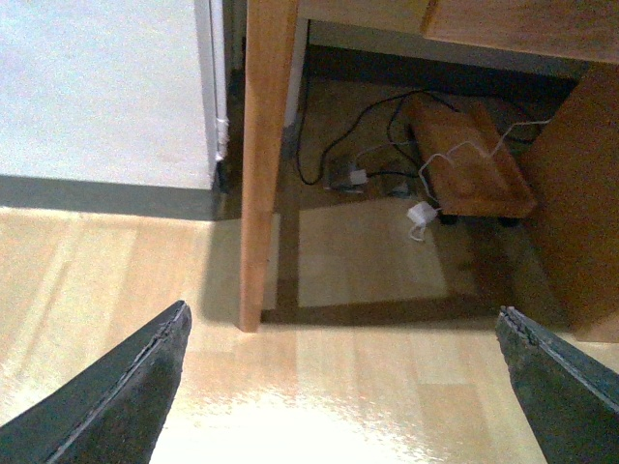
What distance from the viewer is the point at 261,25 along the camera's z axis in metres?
0.305

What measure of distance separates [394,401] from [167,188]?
2.176 feet

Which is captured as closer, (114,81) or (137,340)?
(137,340)

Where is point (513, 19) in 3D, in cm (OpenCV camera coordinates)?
(14.6, -15.6, 27.4)

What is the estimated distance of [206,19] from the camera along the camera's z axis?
0.623m

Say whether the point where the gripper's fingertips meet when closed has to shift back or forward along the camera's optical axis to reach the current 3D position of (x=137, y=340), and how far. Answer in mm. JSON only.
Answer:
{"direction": "back", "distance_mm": 21}

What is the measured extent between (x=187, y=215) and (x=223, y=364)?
385 millimetres

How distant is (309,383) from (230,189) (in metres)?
0.538

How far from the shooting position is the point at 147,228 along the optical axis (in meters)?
0.928

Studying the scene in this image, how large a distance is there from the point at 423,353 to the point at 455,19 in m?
0.695

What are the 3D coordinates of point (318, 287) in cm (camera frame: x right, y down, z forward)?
(2.2, 11.6, 89.4)

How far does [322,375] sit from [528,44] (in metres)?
0.650

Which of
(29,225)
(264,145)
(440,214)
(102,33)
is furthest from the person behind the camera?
(440,214)

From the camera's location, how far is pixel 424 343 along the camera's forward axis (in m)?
0.839

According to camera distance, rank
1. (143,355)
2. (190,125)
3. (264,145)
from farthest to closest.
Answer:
(190,125) > (264,145) > (143,355)

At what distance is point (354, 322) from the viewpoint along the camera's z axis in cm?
84.8

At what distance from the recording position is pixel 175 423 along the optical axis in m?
0.677

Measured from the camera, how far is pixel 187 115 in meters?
0.733

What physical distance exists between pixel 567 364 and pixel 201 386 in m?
0.739

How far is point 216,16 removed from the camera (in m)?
0.649

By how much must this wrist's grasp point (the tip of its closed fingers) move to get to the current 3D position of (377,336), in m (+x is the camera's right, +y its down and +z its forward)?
(0.139, 0.193, 0.732)

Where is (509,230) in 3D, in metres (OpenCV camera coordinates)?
(0.573, -0.020, 1.098)

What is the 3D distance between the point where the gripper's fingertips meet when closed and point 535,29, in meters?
0.294

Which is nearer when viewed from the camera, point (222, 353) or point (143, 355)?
point (143, 355)

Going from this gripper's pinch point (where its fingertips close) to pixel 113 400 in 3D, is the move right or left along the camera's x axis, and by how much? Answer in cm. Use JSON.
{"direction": "left", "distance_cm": 4.3}

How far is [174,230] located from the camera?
93.7 centimetres
